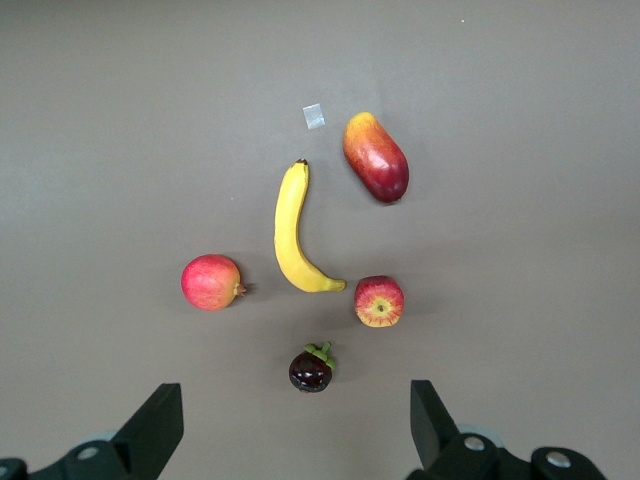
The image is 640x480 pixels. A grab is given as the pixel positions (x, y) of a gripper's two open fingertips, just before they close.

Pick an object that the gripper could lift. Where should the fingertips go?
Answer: [[349, 178], [402, 139]]

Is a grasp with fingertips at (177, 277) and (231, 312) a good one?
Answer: Yes

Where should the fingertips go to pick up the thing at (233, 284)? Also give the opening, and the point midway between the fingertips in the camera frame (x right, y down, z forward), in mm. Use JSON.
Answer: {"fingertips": [[191, 255], [233, 306]], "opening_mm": 90, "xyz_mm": [-152, 50, 532]}

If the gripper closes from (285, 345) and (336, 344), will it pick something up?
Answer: No

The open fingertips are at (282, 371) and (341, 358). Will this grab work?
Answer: Yes

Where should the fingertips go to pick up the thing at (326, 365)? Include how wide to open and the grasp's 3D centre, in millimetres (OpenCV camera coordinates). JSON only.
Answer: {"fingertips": [[283, 361], [339, 370]], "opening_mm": 83, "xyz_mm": [-16, 178, 565]}

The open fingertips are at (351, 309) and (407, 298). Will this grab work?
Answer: Yes

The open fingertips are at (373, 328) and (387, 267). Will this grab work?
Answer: Yes

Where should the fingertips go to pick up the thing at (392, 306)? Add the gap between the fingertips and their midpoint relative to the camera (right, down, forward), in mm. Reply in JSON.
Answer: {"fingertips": [[348, 307], [408, 289]], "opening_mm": 87, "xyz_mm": [76, 75, 534]}

